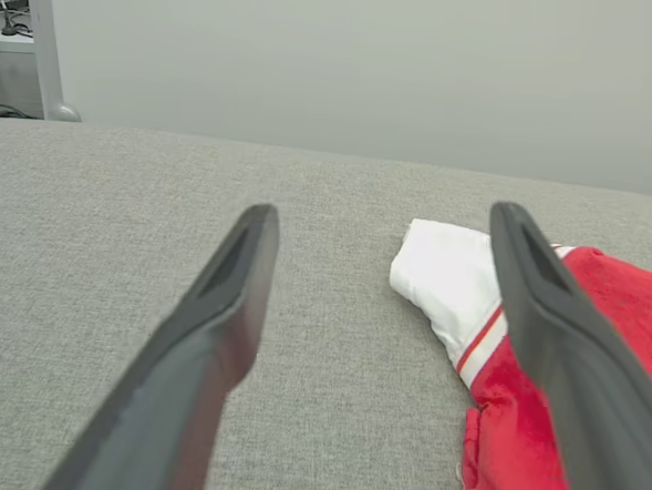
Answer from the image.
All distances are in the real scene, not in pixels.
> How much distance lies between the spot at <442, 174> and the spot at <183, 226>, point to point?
9.3 inches.
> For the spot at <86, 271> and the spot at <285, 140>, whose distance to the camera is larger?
The spot at <285, 140>.
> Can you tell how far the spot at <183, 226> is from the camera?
13.8 inches.
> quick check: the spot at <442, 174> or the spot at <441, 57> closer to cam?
The spot at <442, 174>.
